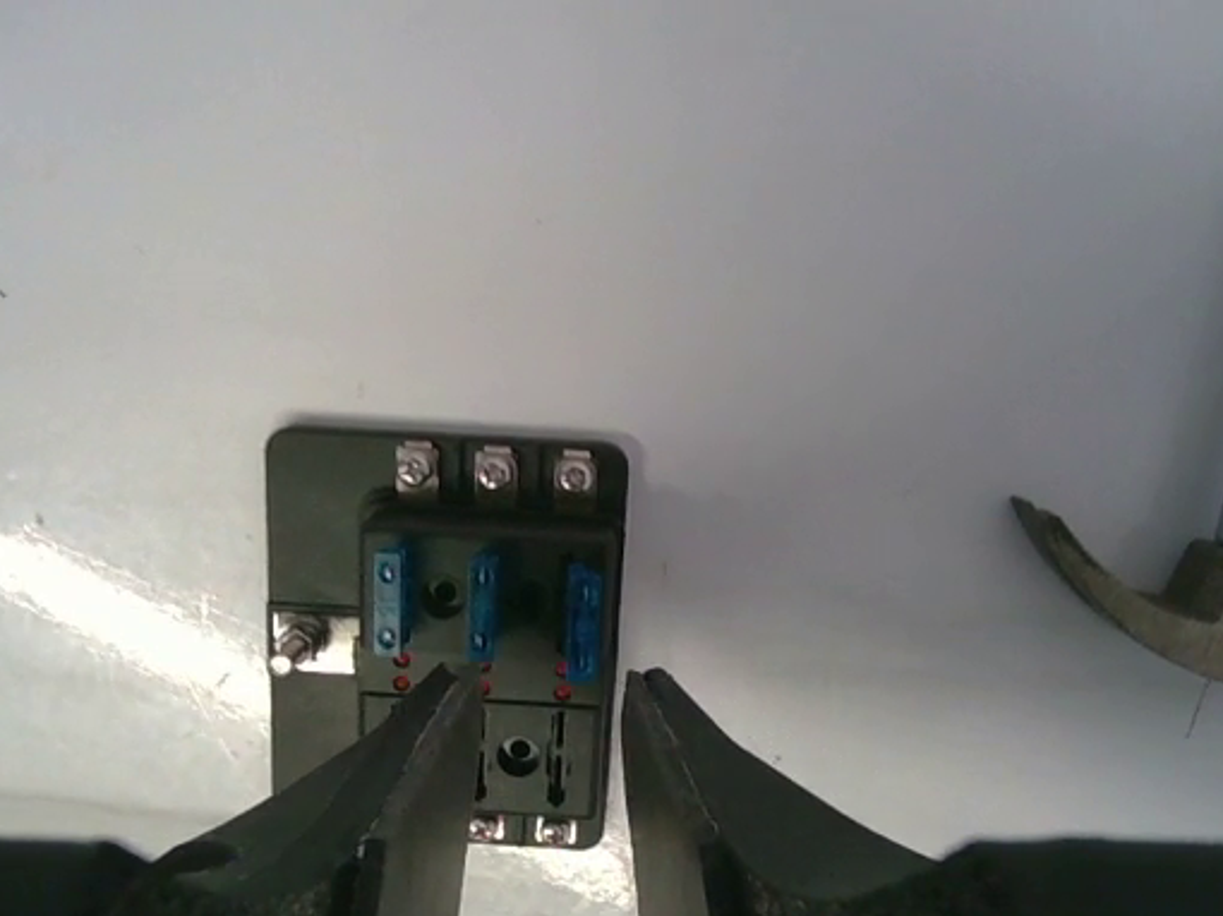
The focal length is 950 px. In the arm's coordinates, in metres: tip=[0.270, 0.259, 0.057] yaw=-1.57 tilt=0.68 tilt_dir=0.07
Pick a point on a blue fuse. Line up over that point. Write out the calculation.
Blue fuse: pixel (483, 567)
Where the gripper would land: (543, 647)
Offset right in the picture ≈ -0.010 m
Offset up in the picture ≈ 0.016 m
Picture right, in the arm's axes = (cos(yaw), sin(yaw)) = (cos(-1.57), sin(-1.57)) = (0.001, -1.000)
Picture up, in the arm's axes = (-sin(yaw), cos(yaw)) = (1.000, 0.001)
Move = offset right · picture right + offset up · picture up = -0.010 · (0.001, -1.000) + 0.016 · (1.000, 0.001) = (0.016, 0.010) m
New position = tip + move = (0.270, 0.259) + (0.016, 0.010) = (0.286, 0.269) m
Length of the move = √(0.016² + 0.010²) = 0.019 m
Lined up already (within 0.02 m)? 0.019 < 0.02, so yes
